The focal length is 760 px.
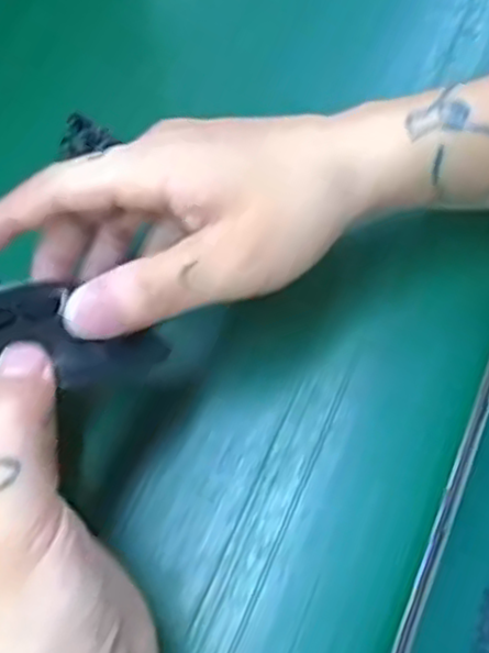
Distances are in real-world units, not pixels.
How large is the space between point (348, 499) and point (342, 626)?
4.4 centimetres

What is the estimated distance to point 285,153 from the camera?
0.866ft

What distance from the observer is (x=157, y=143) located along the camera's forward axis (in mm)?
263

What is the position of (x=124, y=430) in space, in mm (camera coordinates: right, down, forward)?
(-50, 42, 336)

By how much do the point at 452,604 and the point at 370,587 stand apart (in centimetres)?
3.0

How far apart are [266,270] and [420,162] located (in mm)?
70

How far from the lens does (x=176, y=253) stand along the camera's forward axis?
0.250 metres

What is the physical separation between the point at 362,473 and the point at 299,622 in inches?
2.35

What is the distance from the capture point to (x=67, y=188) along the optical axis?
0.873 feet

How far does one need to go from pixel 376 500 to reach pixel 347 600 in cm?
3.9

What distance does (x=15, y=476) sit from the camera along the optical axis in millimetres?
212

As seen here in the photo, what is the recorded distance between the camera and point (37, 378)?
0.752ft

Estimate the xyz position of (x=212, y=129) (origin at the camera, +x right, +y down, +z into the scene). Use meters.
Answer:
(-0.011, -0.072, 0.266)

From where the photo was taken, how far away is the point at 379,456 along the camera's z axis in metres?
0.324

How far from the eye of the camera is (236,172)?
25.7 cm

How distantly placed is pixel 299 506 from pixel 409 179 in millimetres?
134

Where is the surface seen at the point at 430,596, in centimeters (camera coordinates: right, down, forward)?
(6.9, 9.7, 30.0)

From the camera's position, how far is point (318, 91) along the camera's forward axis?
560mm
